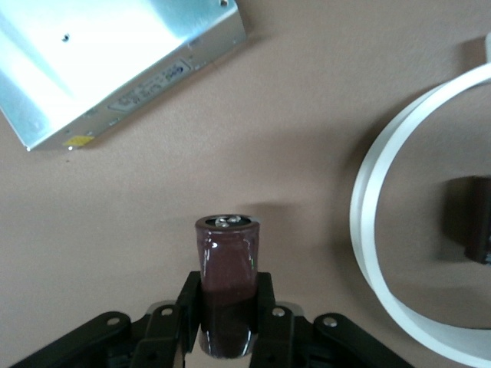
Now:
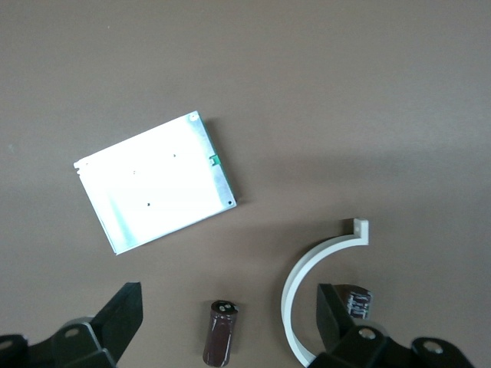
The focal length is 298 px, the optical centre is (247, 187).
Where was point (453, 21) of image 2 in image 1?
out of view
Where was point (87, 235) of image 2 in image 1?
[6, 143]
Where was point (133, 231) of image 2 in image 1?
[47, 99]
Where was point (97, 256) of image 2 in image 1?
[28, 176]
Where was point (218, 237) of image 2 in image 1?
[219, 114]
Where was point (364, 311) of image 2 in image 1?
out of view
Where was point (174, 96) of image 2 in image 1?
out of view
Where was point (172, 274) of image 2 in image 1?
[150, 193]
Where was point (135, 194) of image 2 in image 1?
[36, 20]
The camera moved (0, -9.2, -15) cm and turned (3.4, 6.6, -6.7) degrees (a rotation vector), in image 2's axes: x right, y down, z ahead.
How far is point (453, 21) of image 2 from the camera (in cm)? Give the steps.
Same point in image 1: out of view, so can't triangulate
Depth by eye ≈ 31.3 cm
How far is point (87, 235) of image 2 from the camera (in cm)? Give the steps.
Same point in image 1: (6, 143)
Lens distortion: small
With the camera's turn undone = (6, 143) rotated by (-3.4, -6.6, 6.7) degrees = (-47, 125)
Disparity in x = -47 − 87 = -134 px
Pixels from centre = -47 − 247 = -294 px
Depth = (focal length × move right − pixels from centre × move ahead) / disparity = (298 × 0 − (-294) × (-15)) / (-134) = (0 − 4410) / (-134) = -4410 / (-134) = 32.9 cm
